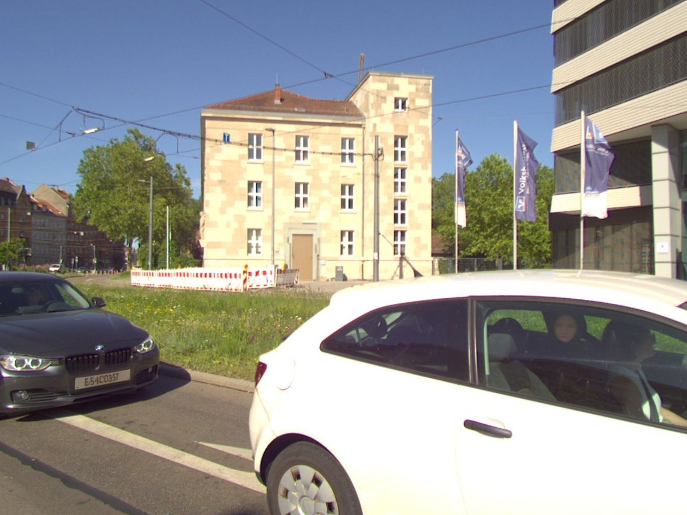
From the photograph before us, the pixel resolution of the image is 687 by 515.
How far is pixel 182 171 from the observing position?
67938mm

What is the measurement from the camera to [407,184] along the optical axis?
142 ft

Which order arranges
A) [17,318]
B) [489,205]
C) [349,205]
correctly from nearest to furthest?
[17,318] → [349,205] → [489,205]

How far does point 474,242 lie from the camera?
221ft

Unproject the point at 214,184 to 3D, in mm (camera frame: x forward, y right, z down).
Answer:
(40993, -9601, -5293)

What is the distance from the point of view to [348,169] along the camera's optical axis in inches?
1717

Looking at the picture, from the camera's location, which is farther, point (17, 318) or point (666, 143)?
point (666, 143)

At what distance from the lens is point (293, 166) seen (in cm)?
4253

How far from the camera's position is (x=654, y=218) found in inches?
1276

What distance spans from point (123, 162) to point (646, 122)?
5187cm

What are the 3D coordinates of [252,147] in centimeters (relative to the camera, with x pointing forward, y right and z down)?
(4198, -695, -805)

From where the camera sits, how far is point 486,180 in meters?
68.1

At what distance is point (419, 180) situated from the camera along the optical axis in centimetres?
4341

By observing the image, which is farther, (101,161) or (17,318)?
(101,161)

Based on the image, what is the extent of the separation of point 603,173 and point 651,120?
9.47m

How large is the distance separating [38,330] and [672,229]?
3132 centimetres

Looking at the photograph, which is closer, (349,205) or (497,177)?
(349,205)

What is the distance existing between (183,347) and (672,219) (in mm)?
28477

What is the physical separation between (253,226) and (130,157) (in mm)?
28047

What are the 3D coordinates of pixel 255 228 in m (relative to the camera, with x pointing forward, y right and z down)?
(41.70, -6.63, -2.14)

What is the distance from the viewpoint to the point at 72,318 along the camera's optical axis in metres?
5.99

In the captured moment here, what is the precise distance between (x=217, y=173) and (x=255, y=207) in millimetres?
3741

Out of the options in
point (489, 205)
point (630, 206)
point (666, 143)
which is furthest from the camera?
point (489, 205)
